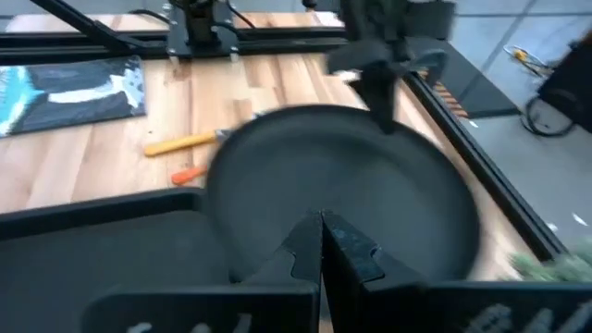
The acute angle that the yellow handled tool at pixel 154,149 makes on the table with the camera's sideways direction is 25 deg.
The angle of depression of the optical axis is 51 deg.
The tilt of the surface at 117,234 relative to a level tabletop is 2 deg.
